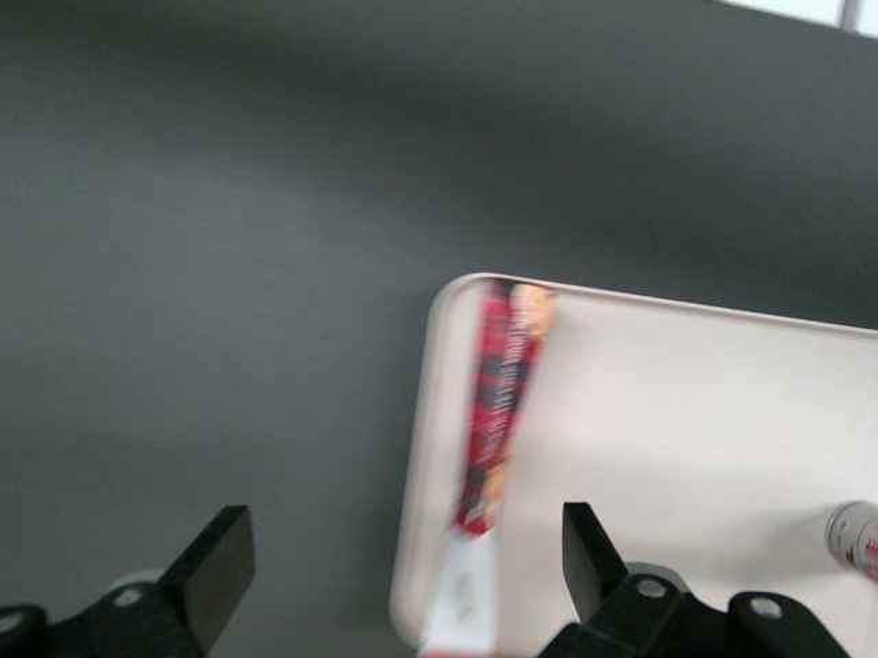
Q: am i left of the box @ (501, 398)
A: Yes.
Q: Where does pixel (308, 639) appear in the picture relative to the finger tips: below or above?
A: Below.
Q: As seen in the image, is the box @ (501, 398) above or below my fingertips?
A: Above.
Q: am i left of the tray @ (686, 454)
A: Yes.
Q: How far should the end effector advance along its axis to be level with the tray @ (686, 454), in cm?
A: Roughly 20.9 cm.
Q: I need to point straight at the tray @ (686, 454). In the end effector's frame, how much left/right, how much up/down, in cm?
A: Right: 18.9 cm, then down: 6.9 cm.
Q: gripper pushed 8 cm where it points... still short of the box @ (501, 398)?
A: Yes.
